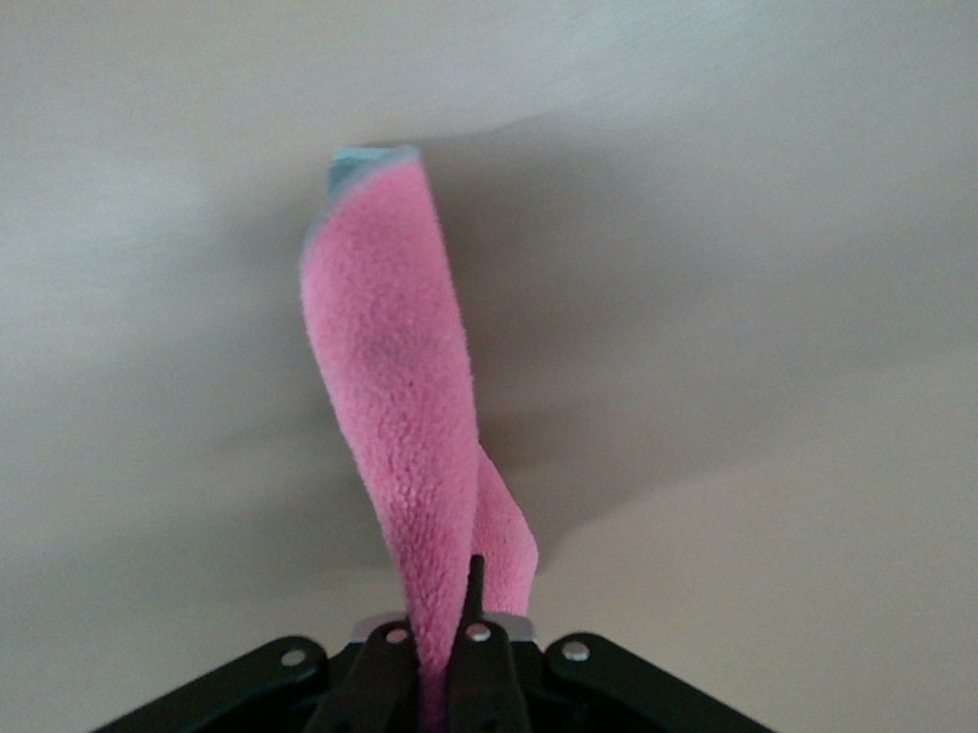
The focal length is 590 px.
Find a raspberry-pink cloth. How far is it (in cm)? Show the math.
Location: (378, 293)
Opposite edges: (352, 450), (474, 414)
Apparent size = sqrt((474 - 352)^2 + (450 - 414)^2) = 127 px
Actual size: about 3.3 cm
Depth = focal length * actual size / apparent size = 590 * 3.3 / 127 = 15.3 cm
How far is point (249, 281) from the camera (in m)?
0.238
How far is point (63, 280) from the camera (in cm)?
24.1
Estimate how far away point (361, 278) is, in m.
0.150
